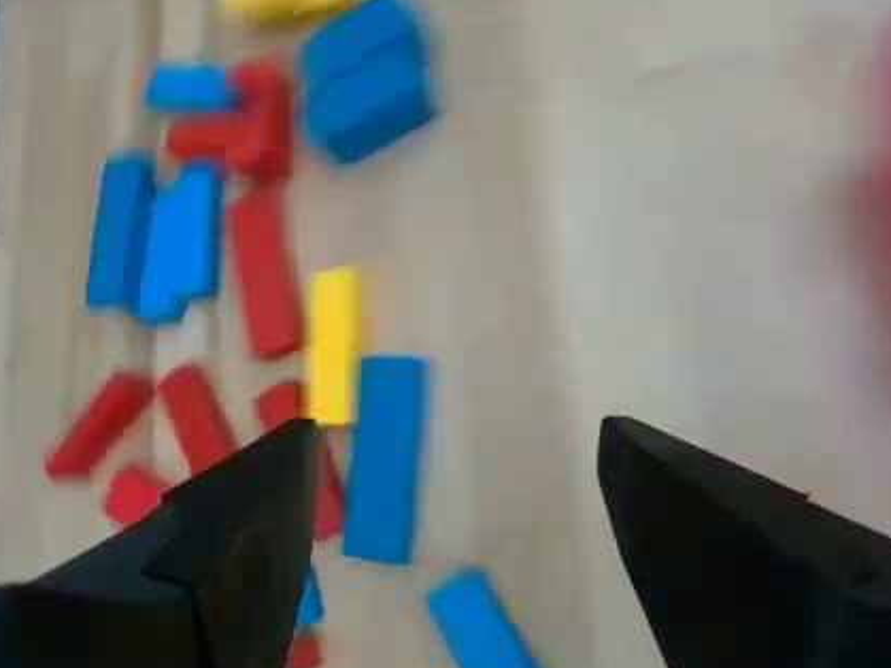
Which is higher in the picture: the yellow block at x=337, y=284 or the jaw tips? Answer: The yellow block at x=337, y=284.
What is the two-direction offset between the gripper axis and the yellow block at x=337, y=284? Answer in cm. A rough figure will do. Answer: 4cm to the left, then 4cm down.
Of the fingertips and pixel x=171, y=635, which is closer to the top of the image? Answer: The fingertips.
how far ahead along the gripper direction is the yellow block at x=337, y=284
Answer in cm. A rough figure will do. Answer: 22cm.
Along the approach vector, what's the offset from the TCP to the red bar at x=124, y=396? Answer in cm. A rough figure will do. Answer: 25cm.
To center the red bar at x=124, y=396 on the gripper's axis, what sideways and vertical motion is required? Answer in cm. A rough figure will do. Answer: 16cm to the left, then 11cm down.
